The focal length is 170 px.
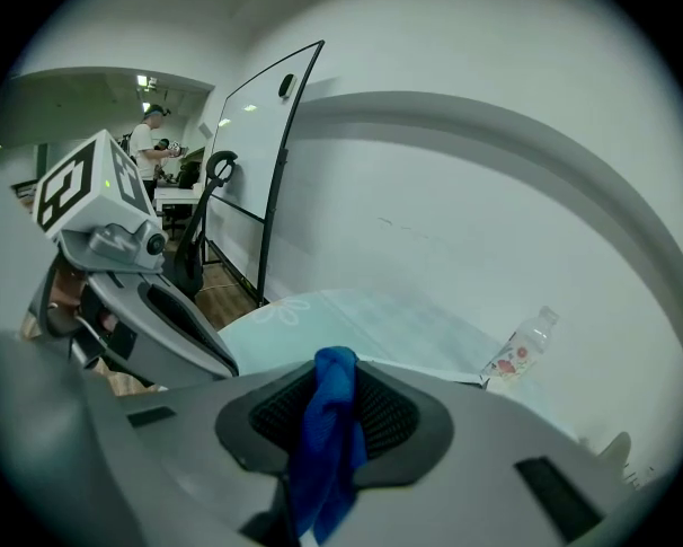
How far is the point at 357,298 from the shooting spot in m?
0.517

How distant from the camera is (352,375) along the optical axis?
3.69 inches

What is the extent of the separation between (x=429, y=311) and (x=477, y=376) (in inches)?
14.58

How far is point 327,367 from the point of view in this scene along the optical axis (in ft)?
0.324

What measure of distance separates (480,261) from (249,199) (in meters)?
1.041

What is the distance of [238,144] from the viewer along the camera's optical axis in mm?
765

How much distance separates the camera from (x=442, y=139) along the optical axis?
50.1 centimetres

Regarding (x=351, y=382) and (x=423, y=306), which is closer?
(x=351, y=382)

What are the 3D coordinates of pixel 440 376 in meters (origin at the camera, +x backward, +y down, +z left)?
(-0.201, 0.146, -0.141)

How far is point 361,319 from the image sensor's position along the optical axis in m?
0.422

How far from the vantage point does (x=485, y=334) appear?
521 millimetres

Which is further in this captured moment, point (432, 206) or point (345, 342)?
point (432, 206)

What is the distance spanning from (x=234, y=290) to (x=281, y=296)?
0.625m

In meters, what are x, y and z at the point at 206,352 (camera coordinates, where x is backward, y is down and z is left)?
(-0.083, 0.049, 0.084)

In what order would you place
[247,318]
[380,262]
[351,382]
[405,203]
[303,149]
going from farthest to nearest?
[303,149], [380,262], [405,203], [247,318], [351,382]

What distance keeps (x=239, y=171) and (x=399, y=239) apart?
0.921 metres

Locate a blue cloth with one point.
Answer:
[330,439]

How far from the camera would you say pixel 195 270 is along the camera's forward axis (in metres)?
0.788
